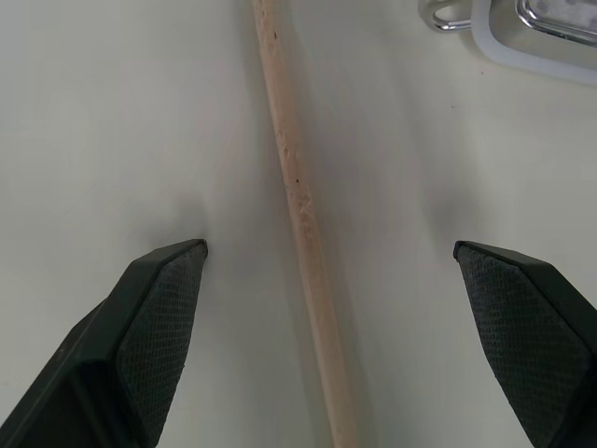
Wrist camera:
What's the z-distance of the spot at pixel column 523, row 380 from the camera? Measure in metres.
0.071 metres
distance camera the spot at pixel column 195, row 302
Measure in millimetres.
91 millimetres
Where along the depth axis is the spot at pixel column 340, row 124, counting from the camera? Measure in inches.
4.4 inches
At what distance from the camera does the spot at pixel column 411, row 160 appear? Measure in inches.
4.6 inches
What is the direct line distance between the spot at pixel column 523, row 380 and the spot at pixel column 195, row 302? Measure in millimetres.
74 millimetres
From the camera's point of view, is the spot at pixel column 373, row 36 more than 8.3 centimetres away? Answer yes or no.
yes
